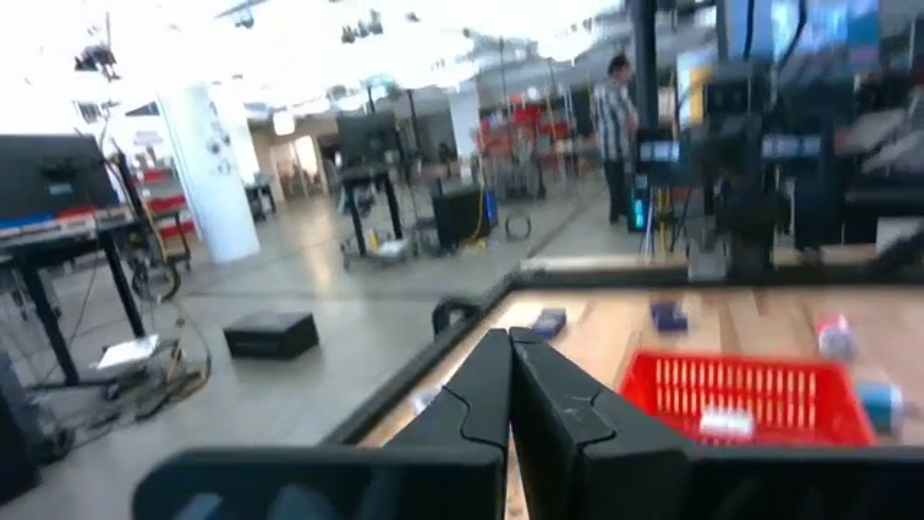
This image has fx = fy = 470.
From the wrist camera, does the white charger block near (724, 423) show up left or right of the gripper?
right

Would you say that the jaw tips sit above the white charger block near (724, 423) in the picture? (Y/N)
Y

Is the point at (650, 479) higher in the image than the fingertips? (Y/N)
N

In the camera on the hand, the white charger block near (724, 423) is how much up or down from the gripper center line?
7.0 inches down

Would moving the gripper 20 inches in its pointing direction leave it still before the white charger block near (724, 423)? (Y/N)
N

